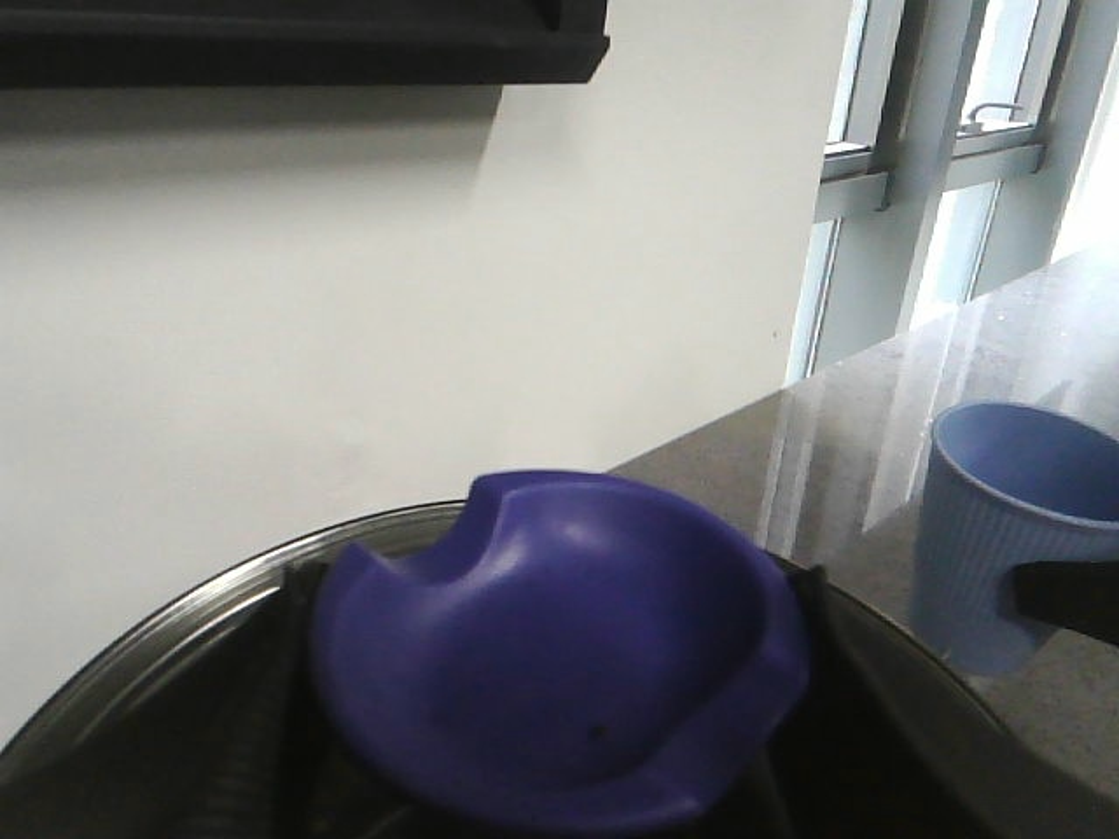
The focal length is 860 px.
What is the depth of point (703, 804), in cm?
8.1
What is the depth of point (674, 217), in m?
0.617
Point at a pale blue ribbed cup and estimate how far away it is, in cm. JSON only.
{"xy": [1023, 479], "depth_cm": 39.7}
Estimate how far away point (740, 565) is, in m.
0.107
